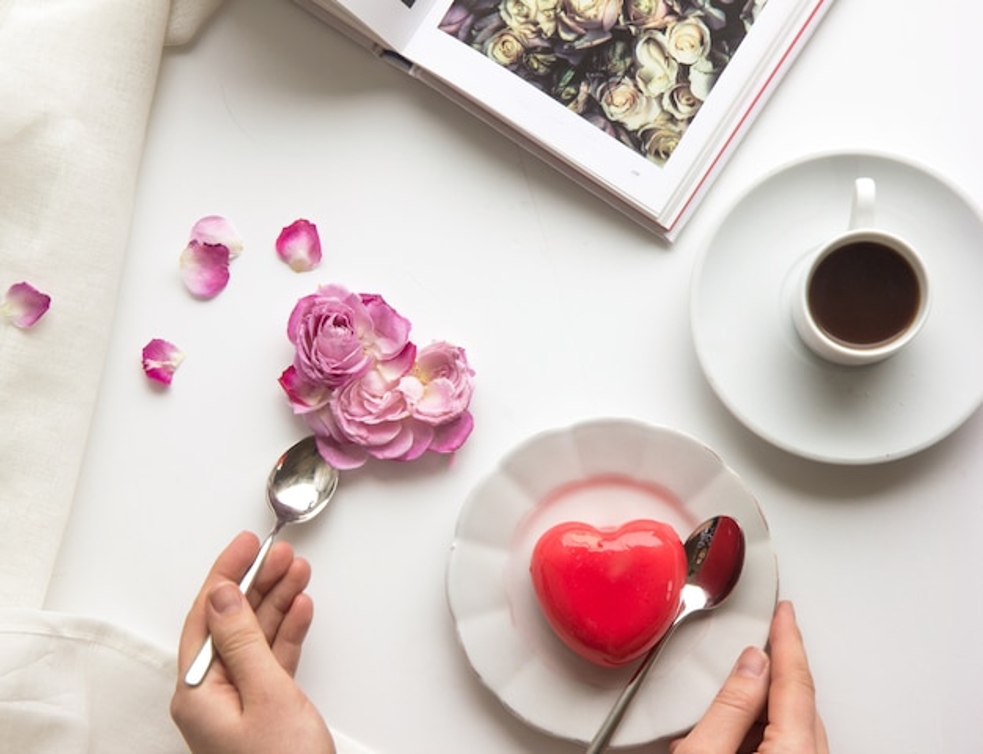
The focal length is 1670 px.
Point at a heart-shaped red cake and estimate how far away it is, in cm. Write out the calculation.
Pixel: (610, 586)
Opposite edges: (533, 586), (682, 585)
Apparent size = sqrt((682 - 533)**2 + (586 - 585)**2) = 149 px
Actual size ~ 7.2 cm
Distance from the camera = focal length * actual size / apparent size = 1670 * 7.2 / 149 = 80.7 cm
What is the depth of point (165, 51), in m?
0.87
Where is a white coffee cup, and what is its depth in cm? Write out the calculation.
Pixel: (861, 291)
Opposite edges: (847, 365), (873, 181)
Apparent size = sqrt((873 - 847)**2 + (365 - 181)**2) = 186 px
Actual size ~ 8.7 cm
Distance from the camera = focal length * actual size / apparent size = 1670 * 8.7 / 186 = 78.1 cm
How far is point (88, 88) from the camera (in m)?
0.85
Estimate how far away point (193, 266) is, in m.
0.86
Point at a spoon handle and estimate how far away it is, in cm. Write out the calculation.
Pixel: (244, 588)
Opposite edges: (189, 685), (278, 525)
Apparent size = sqrt((278 - 189)**2 + (685 - 525)**2) = 183 px
Actual size ~ 8.8 cm
Distance from the camera = focal length * actual size / apparent size = 1670 * 8.8 / 183 = 80.3 cm
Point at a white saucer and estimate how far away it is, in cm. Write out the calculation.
Pixel: (599, 498)
Opposite edges: (555, 734), (643, 426)
Apparent size = sqrt((643 - 555)**2 + (734 - 426)**2) = 320 px
Actual size ~ 15.8 cm
Distance from the camera = focal length * actual size / apparent size = 1670 * 15.8 / 320 = 82.5 cm
